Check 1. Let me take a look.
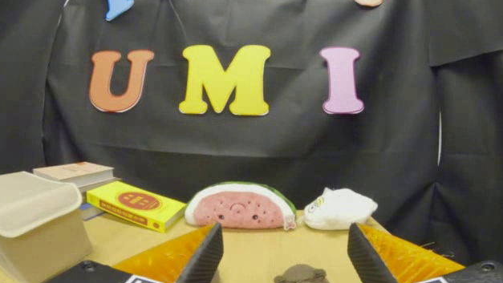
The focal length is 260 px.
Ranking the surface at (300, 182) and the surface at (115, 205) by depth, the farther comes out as the surface at (300, 182).
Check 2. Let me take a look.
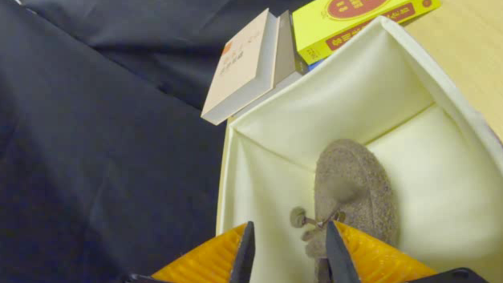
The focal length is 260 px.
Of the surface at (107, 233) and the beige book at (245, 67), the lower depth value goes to the beige book at (245, 67).
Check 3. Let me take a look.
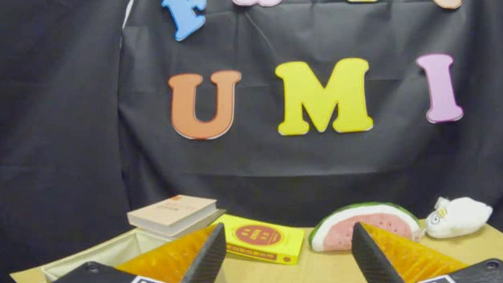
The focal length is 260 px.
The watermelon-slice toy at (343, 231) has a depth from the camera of 621 millimetres.
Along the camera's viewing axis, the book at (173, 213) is 738 millimetres out.
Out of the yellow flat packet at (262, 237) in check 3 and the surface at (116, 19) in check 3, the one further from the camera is the surface at (116, 19) in check 3.
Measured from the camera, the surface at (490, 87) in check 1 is 570 millimetres away.
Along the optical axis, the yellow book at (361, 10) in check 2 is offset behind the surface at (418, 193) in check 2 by 127 millimetres.
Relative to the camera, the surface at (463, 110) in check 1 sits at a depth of 720 millimetres.
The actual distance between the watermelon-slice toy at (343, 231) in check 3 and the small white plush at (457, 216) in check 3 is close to 334 millimetres.
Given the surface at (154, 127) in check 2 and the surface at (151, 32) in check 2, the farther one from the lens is the surface at (154, 127) in check 2.
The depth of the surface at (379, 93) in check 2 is 221 millimetres.
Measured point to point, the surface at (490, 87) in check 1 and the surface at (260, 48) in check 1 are 897 millimetres apart.
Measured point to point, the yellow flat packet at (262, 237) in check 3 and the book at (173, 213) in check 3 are 278 millimetres apart.
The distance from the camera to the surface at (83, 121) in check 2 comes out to 759 millimetres.
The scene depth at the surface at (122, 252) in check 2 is 760 millimetres.
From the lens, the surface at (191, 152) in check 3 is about 1091 millimetres away.
